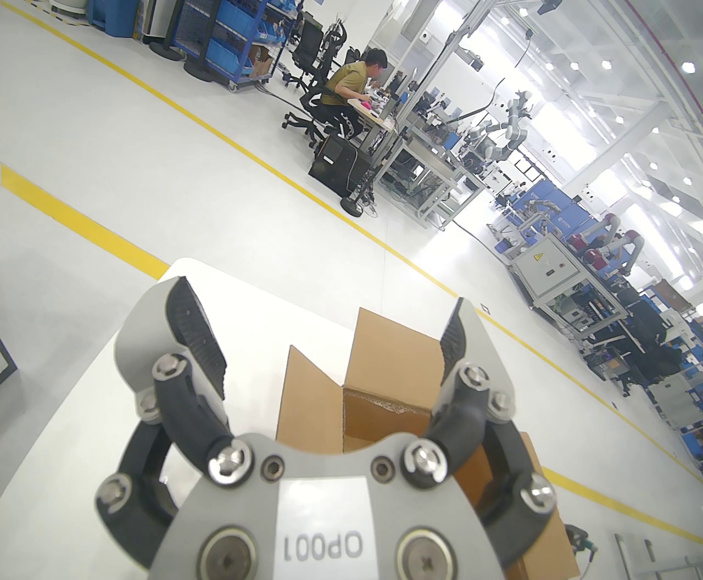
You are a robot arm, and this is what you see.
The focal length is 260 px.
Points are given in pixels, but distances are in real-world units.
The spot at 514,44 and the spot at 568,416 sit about 22.9 feet from each other.
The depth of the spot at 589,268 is 12.0 feet.
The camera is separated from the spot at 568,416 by 8.1 feet.
